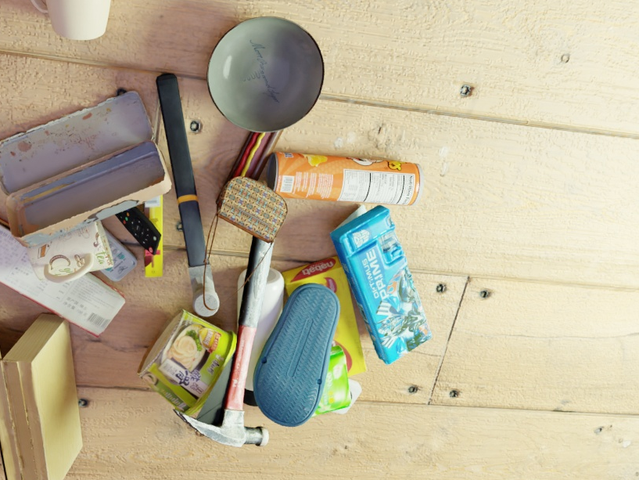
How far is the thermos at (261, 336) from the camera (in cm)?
110.9
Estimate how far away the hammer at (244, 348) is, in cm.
99.3
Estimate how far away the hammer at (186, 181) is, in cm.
96.5
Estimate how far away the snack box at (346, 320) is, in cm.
111.9
